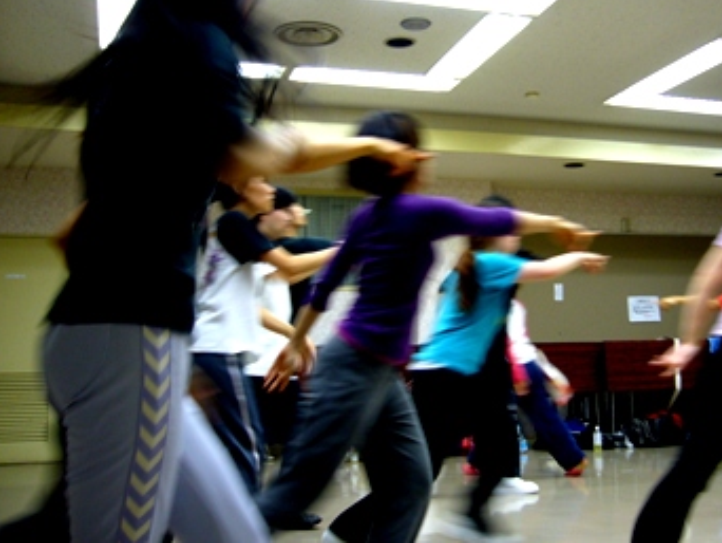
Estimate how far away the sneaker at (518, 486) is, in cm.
501.1
